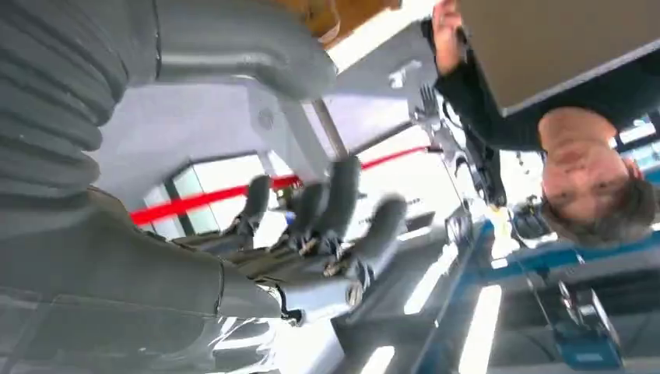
Comparing the surface at [526, 209] and the surface at [638, 45], the smaller distance from the camera belongs to the surface at [638, 45].
Depth-wise, of the surface at [635, 46] and the surface at [487, 206], the nearer is the surface at [635, 46].
